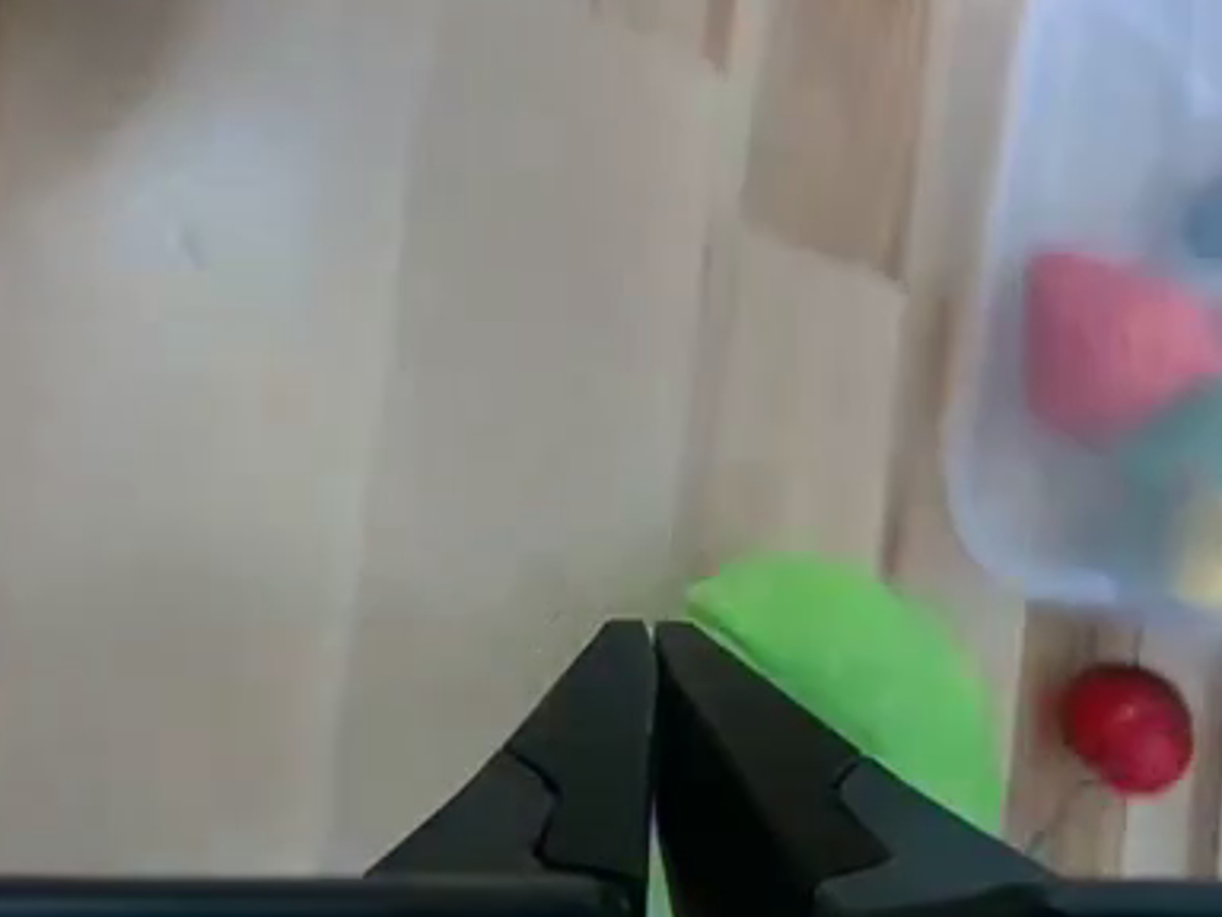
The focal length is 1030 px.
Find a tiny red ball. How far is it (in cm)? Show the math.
Pixel: (1128, 724)
Edges: (1085, 768), (1171, 682)
Size in the image = √((1171 - 1085)² + (768 - 682)²) = 122 px
True size ≈ 2.1 cm
Distance from the camera = focal length × true size / size in the image = 1030 × 2.1 / 122 = 17.7 cm
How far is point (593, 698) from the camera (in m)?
0.09
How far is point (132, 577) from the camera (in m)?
0.10
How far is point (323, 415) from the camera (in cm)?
11.2
